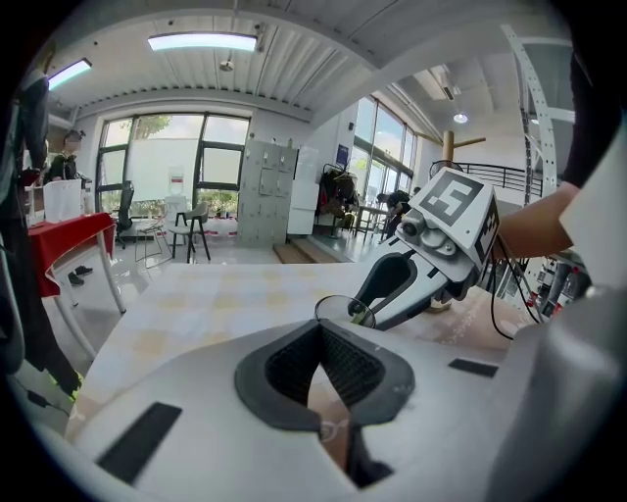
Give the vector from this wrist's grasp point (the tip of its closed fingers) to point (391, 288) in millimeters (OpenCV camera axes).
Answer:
(91, 2, 69)

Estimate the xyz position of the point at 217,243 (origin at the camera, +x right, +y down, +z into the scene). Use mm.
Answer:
(-1824, -65, 2416)

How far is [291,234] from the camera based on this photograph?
114.80 inches

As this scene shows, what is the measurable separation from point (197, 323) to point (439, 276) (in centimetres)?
25.7

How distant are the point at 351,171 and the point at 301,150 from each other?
1892 mm

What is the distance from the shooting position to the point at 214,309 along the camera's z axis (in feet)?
0.502

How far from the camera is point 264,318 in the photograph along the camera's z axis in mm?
161

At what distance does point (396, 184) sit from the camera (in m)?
4.784

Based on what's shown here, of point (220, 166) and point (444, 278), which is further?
point (220, 166)

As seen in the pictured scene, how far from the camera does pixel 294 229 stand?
9.377ft

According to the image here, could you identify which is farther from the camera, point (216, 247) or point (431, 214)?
point (216, 247)

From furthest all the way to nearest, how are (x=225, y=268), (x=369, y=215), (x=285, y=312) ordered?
(x=369, y=215), (x=225, y=268), (x=285, y=312)

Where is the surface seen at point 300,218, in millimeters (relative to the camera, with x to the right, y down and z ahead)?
(-311, -566, 2827)

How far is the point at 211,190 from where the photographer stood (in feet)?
8.453

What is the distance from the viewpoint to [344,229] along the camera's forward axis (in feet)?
12.907

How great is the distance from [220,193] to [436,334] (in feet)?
11.688

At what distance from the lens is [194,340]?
106mm

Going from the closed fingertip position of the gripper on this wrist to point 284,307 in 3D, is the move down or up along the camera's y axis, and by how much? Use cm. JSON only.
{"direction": "down", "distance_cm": 2.7}

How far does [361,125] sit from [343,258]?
4028 millimetres

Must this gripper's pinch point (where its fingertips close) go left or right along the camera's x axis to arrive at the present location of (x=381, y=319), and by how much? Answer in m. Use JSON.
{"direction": "right", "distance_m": 0.057}

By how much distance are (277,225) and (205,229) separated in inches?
53.96

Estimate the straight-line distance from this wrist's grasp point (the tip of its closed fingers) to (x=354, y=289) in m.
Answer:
0.162

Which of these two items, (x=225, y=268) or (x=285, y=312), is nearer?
(x=285, y=312)

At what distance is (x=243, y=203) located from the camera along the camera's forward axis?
231.8 centimetres

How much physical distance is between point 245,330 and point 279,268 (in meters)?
0.164

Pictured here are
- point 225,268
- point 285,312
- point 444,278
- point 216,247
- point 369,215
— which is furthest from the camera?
point 369,215

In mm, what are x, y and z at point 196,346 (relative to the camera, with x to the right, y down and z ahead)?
(-114, 95, 102)
